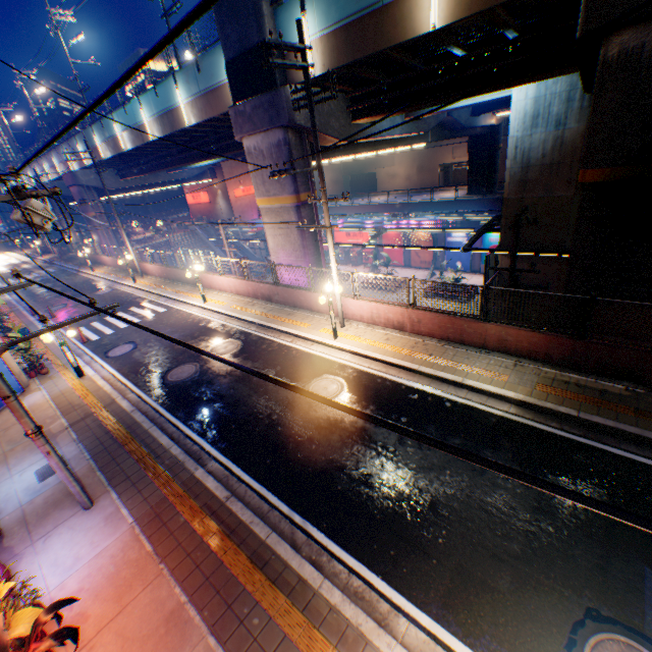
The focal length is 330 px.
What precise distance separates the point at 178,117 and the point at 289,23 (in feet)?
33.6

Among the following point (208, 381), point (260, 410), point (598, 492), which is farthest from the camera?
point (208, 381)

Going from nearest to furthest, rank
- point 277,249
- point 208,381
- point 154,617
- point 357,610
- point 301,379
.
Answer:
point 357,610 < point 154,617 < point 301,379 < point 208,381 < point 277,249

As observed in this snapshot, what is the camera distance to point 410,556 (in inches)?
231

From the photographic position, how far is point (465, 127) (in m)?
26.7

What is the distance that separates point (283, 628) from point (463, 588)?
9.67ft

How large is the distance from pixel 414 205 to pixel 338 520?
33.2m

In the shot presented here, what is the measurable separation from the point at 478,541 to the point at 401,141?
2380 cm

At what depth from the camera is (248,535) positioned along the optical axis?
6453 millimetres

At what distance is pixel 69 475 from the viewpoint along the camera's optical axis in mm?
7121

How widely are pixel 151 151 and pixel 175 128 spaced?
10147 millimetres

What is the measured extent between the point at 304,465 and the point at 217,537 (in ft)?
7.75

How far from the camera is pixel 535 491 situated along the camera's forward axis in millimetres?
6590

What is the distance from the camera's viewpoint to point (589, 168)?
27.8ft

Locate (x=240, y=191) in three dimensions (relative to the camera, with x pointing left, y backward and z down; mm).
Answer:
(12362, -47375, -19616)

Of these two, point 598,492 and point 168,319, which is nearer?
point 598,492

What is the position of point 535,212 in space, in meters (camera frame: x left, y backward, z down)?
(-11.30, -17.59, -6.13)

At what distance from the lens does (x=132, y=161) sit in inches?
1256

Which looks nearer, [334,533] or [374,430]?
[334,533]

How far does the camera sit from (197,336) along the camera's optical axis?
1567cm

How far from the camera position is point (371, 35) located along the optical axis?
36.2 feet

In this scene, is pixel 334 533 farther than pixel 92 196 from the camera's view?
No

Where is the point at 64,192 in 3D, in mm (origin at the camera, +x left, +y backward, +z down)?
(35018, -43688, -17953)
